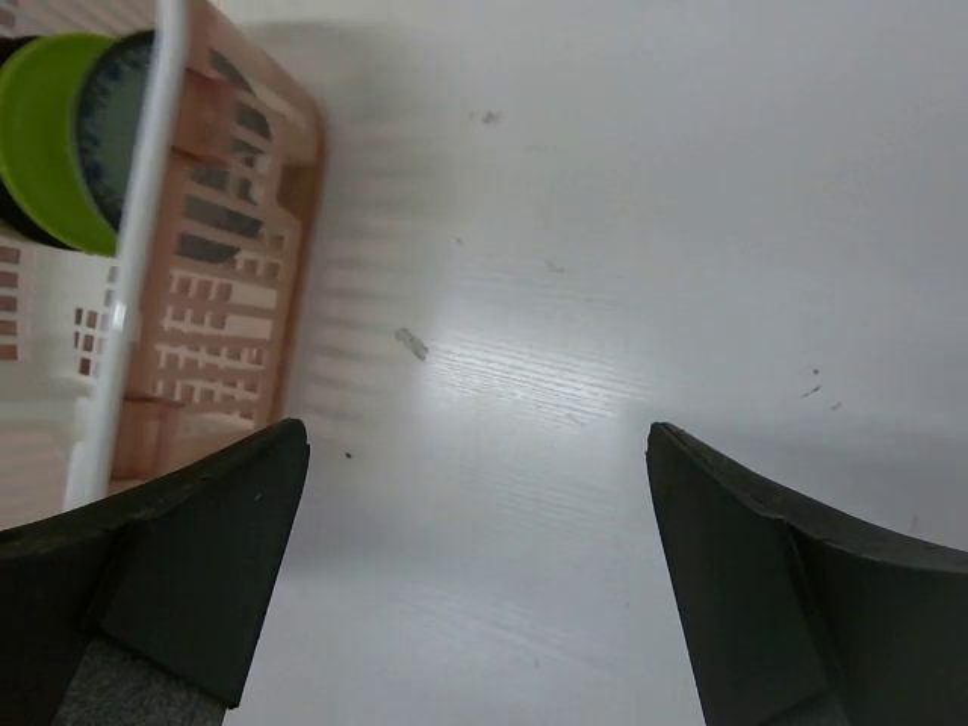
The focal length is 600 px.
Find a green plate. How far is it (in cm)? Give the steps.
Position in the image: (41, 76)
Opposite edges: (54, 37), (59, 240)
Span in pixels = √((59 - 54)² + (240 - 37)²) = 203 px
Physical span ≈ 12.8 cm
Distance = focal length · physical span / span in pixels = 600 · 12.8 / 203 = 37.8 cm
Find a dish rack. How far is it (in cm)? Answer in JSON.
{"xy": [145, 356], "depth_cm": 31.9}
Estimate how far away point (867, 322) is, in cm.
32.5
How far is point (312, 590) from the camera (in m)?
0.45
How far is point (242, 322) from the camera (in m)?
0.40
